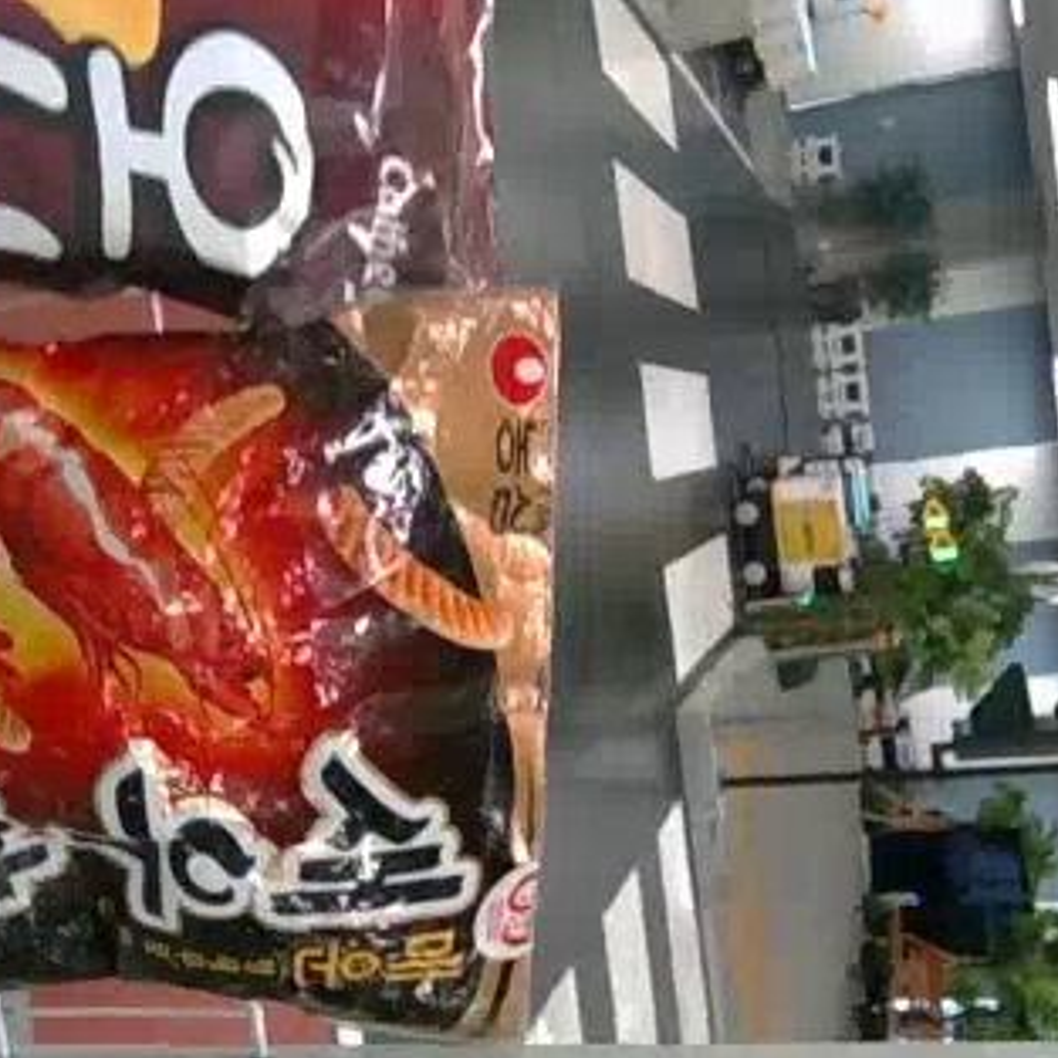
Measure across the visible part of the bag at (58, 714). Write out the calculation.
True size ≈ 13.5 cm
Opposite edges: (58, 977), (60, 345)
Apparent size = √((60 − 58)² + (977 − 345)²) = 632 px
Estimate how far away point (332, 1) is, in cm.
28.5
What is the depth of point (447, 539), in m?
0.27
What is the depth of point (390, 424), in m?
0.27
